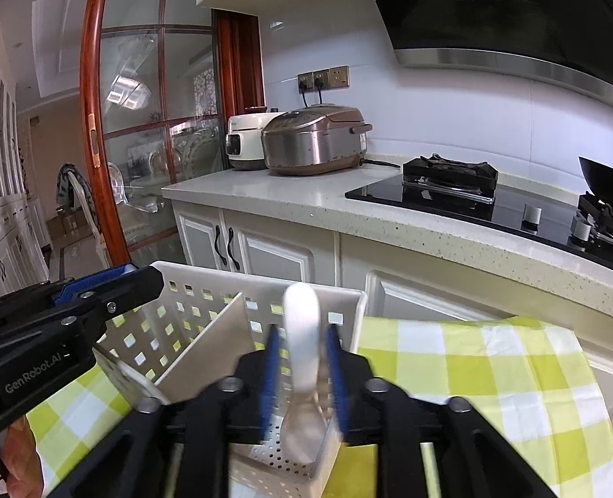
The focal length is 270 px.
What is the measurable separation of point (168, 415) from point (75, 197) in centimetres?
238.9

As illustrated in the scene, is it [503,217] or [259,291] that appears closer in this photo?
[259,291]

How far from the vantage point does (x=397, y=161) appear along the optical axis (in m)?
0.905

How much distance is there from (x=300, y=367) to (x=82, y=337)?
0.093 m

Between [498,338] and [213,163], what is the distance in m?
1.363

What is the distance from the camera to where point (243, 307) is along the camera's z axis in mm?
151

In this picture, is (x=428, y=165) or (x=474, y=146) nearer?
(x=428, y=165)

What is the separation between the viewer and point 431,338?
28.4cm

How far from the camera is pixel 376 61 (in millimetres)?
800

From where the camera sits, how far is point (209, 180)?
93.0cm

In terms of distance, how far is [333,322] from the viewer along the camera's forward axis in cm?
13.5

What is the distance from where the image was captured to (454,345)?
0.268 m

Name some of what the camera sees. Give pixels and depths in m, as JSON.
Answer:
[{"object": "white basket", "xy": [255, 302], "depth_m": 0.151}]

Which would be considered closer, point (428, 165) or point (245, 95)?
point (428, 165)

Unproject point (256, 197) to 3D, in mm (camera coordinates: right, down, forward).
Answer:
(-108, -114, 577)

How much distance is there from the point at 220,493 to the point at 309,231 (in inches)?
19.79

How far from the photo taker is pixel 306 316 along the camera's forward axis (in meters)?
0.118

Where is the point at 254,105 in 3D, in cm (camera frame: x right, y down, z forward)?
(-25.2, -72.3, 120.2)
